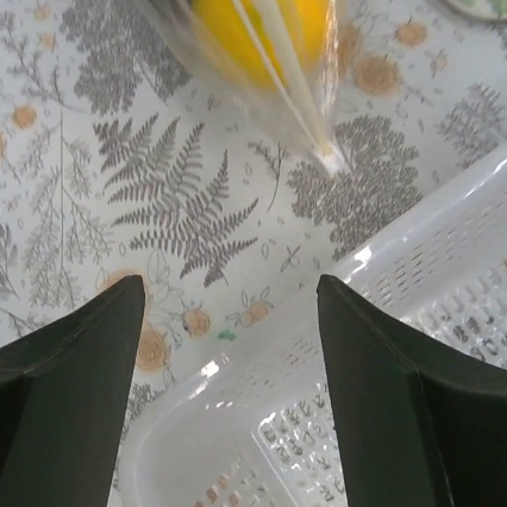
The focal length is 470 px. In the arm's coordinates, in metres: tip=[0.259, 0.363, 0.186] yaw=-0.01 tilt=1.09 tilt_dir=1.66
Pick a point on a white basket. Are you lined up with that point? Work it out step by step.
White basket: at (483, 294)
Going straight down, the gripper lands at: (283, 306)
Offset right in the image ≈ 0.124 m
Offset up in the image ≈ 0.005 m
Image right, in the arm's axes = (cos(yaw), sin(yaw)) = (cos(-0.01), sin(-0.01)) = (1.000, -0.010)
Image up, in the arm's axes = (-sin(yaw), cos(yaw)) = (0.010, 1.000)
Move = offset right × image right + offset up × image up = 0.124 × (1.000, -0.010) + 0.005 × (0.010, 1.000) = (0.124, 0.004) m
New position = tip + move = (0.259, 0.363) + (0.124, 0.004) = (0.383, 0.367) m
Distance to move = √(0.124² + 0.004²) = 0.124 m
Lined up (within 0.02 m)? 0.124 ≥ 0.02, so no
